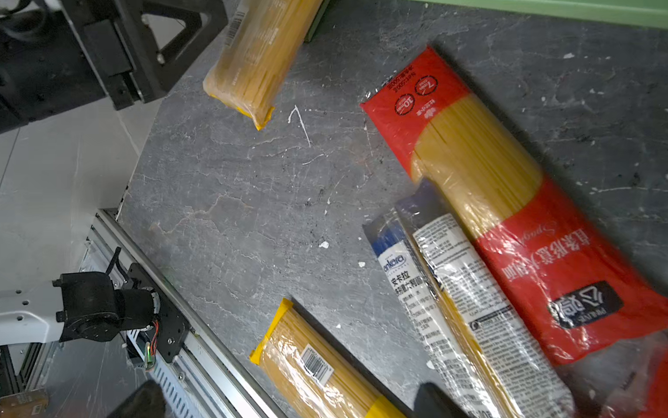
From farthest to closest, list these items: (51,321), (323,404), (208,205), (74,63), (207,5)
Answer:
(208,205) → (51,321) → (323,404) → (207,5) → (74,63)

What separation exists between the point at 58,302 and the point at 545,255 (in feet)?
1.762

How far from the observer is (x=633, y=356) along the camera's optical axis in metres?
0.245

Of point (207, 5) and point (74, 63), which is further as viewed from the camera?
point (207, 5)

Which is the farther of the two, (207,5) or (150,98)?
(207,5)

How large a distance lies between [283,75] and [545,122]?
0.239m

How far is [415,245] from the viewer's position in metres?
0.289

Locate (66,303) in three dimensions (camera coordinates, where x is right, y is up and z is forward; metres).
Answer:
(-0.361, -0.119, 0.339)

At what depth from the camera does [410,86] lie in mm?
328

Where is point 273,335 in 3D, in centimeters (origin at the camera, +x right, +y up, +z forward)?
(-7.5, -14.3, 33.8)

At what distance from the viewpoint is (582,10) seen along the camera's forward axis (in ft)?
0.631

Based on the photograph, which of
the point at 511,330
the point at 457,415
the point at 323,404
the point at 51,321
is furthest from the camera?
the point at 51,321

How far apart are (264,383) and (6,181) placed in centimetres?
60.6

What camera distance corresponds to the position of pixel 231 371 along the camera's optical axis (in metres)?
0.381

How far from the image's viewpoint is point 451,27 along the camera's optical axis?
35.5 cm

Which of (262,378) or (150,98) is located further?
(262,378)

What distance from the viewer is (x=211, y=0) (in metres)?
0.216

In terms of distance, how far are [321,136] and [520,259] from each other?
0.252 meters

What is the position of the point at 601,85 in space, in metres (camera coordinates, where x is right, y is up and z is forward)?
(0.219, 0.095, 0.291)

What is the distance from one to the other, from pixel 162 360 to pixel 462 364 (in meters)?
0.439

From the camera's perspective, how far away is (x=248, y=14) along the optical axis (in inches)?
10.57

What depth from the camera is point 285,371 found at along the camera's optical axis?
0.321 metres

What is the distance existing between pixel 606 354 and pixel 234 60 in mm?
375
